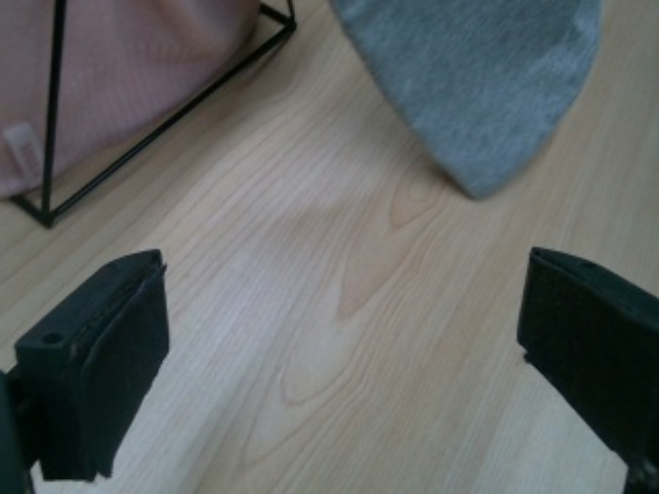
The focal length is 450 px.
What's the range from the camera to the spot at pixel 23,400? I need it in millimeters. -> ~58 mm
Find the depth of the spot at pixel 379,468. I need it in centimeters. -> ~16.8 cm
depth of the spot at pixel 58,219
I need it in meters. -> ~0.189 m
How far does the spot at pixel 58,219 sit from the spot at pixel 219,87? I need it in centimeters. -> ~11.1 cm
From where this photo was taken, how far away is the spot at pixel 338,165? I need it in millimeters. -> ~234 mm
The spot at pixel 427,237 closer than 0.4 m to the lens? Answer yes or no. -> Yes
